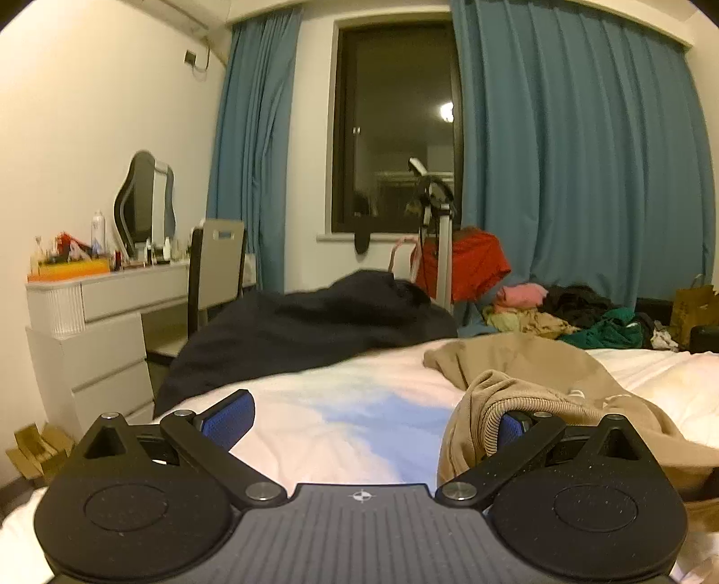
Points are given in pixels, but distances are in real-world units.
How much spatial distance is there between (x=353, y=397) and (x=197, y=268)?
3.271 ft

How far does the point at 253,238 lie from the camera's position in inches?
72.63

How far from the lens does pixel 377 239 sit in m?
1.748

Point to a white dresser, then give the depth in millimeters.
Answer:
(99, 328), 814 millimeters

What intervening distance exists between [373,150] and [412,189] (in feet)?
1.097

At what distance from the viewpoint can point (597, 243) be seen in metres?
1.341

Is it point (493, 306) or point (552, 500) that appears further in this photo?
point (493, 306)

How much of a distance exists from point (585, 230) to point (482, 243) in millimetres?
661

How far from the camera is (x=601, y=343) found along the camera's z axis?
100.5cm

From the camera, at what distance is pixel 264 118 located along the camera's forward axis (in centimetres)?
168.6

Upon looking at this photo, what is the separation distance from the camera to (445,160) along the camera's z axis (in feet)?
5.465

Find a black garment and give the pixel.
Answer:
(306, 328)

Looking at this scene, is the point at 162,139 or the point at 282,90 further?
the point at 282,90

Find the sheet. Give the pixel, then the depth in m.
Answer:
(360, 418), 0.411 m

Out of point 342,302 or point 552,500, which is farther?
point 342,302

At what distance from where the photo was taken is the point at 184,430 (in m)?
0.080

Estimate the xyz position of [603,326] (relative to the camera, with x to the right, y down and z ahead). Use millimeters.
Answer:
(940, 58, 1055)

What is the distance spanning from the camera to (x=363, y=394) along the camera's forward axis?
1.540 feet

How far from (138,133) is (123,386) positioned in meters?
1.211

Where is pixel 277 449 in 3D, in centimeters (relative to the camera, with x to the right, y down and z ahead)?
(-9.5, 15.3, 33.9)
